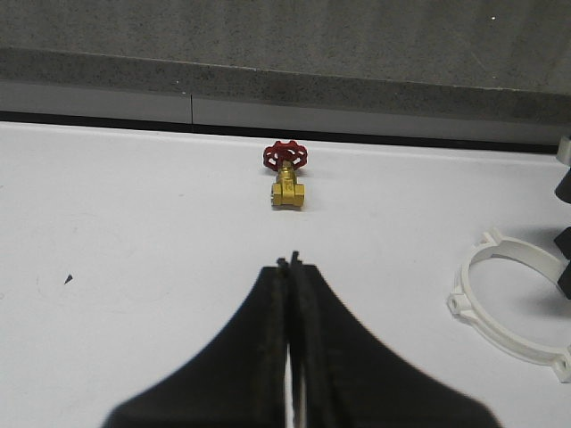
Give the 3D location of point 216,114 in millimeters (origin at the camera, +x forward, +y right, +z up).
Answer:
(559, -89, 102)

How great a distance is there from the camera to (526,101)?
1.828ft

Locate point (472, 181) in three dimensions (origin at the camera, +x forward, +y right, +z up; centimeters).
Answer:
(55.4, 23.4, 1.6)

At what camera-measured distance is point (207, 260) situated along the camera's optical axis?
41.7cm

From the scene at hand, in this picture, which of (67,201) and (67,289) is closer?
(67,289)

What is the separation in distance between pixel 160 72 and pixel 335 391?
499 mm

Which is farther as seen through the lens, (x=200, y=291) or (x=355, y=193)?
(x=355, y=193)

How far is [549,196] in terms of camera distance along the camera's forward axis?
1.796 feet

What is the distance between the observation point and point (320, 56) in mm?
573

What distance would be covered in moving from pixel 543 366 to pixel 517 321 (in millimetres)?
43

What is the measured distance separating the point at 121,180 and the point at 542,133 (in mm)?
546

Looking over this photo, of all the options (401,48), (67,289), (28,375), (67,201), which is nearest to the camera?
(28,375)

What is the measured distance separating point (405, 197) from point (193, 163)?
0.837 feet

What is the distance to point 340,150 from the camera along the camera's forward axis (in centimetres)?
57.5

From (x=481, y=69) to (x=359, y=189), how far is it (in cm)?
24.3

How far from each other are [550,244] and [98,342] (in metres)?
0.461

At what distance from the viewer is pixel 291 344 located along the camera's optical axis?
116 mm

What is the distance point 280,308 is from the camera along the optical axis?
3.90 inches

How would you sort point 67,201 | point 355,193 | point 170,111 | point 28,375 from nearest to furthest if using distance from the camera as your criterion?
point 28,375
point 67,201
point 355,193
point 170,111

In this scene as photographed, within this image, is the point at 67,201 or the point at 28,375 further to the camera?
the point at 67,201

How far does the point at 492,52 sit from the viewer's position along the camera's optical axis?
2.034 feet

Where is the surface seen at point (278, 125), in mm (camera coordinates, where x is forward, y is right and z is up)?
(574, -10, 91)

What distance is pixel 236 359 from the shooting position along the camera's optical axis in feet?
0.243
